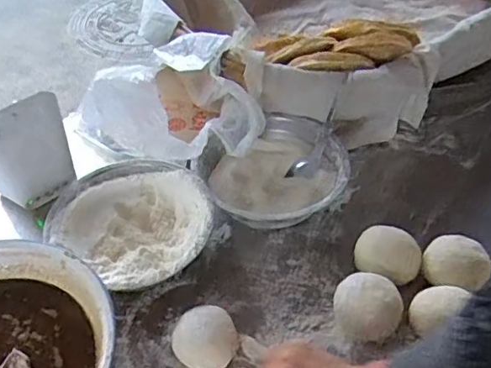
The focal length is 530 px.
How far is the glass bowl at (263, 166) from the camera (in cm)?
67.7
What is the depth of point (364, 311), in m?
0.527
